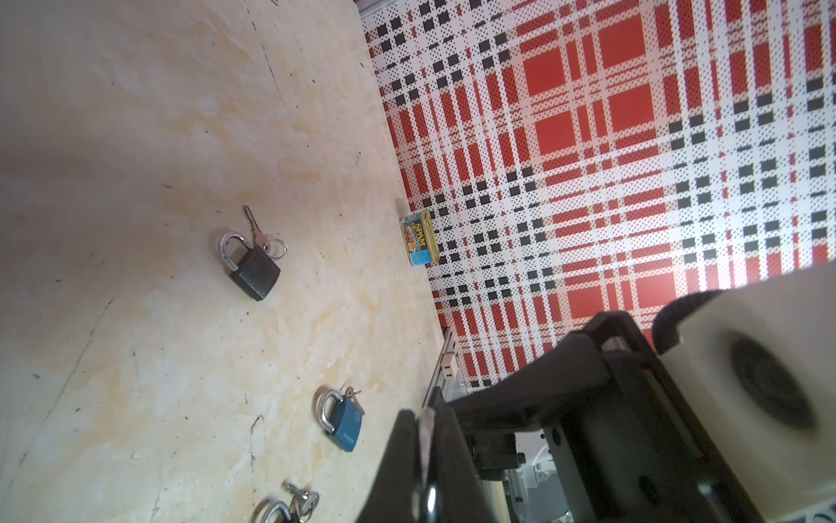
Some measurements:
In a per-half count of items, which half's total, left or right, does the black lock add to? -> Left
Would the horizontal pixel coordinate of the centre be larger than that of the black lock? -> Yes
